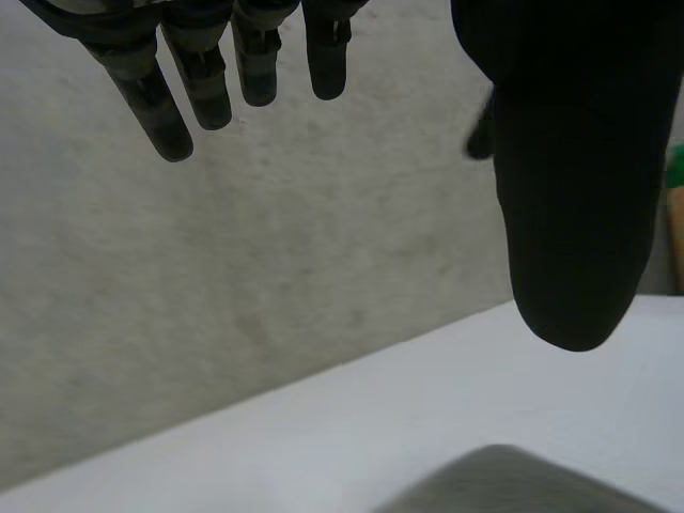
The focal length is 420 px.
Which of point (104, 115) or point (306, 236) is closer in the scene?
point (104, 115)

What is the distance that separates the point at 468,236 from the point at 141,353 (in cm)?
61.9

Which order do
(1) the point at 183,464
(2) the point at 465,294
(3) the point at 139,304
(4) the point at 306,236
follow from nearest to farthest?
(1) the point at 183,464 → (3) the point at 139,304 → (4) the point at 306,236 → (2) the point at 465,294

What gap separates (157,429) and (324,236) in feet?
1.24

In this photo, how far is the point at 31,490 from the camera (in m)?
0.49

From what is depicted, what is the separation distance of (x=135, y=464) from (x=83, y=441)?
0.10m

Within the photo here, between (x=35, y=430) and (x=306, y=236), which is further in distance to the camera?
(x=306, y=236)

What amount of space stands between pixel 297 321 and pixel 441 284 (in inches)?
11.77

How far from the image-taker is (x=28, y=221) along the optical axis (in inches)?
20.62

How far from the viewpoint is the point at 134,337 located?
57.2cm

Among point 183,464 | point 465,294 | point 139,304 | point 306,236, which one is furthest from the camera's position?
point 465,294

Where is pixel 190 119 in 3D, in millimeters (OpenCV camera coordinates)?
(-224, -207, 614)

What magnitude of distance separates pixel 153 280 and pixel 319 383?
0.29m

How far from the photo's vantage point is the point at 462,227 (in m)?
0.84

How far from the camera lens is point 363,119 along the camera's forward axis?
74.3cm

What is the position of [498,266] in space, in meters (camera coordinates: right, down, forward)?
(0.326, 0.014, 0.879)

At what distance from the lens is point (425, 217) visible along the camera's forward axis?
79.8cm

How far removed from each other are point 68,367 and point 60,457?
114 mm

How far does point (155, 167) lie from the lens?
1.941 ft

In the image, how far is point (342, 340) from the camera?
2.337ft

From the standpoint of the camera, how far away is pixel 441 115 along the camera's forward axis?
2.694ft

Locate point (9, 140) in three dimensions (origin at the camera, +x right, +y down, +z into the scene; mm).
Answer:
(-416, -149, 518)

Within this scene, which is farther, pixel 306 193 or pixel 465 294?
pixel 465 294
